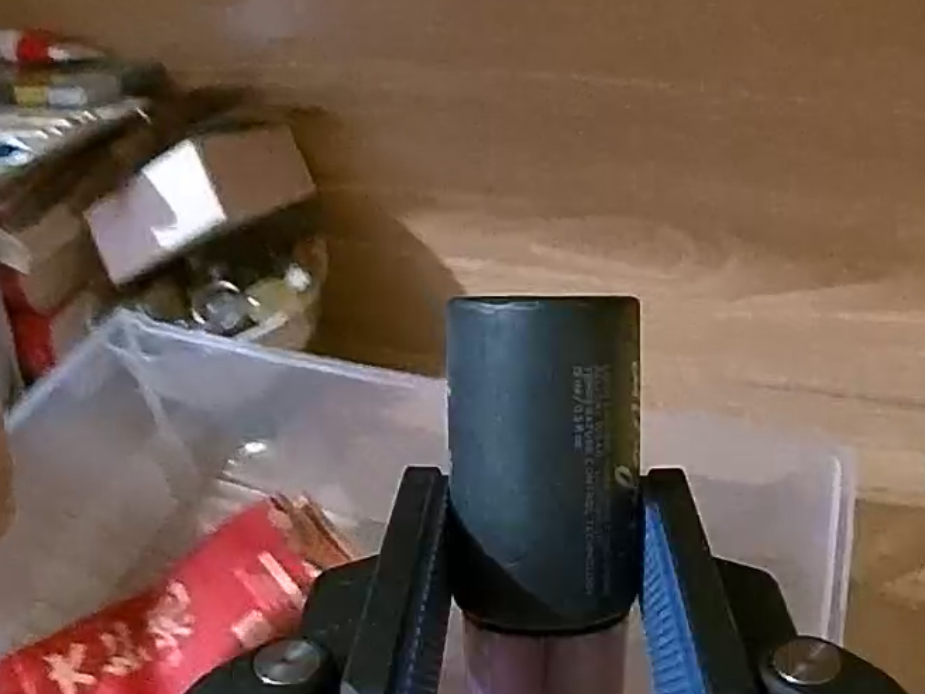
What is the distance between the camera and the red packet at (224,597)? 0.252 m
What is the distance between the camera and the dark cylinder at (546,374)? 0.102 m
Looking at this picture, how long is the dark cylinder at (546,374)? 0.041 m
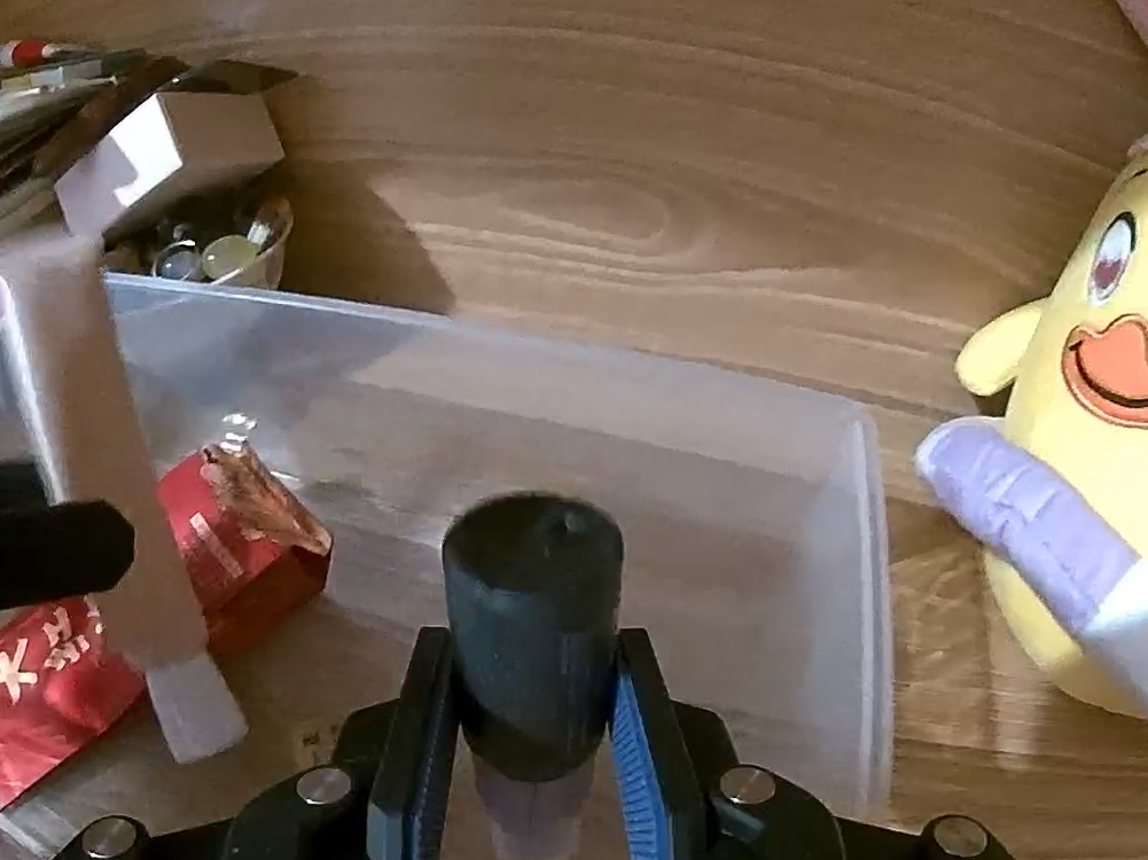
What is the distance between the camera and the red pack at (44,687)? 0.163 m
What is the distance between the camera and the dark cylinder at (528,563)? 0.098 m
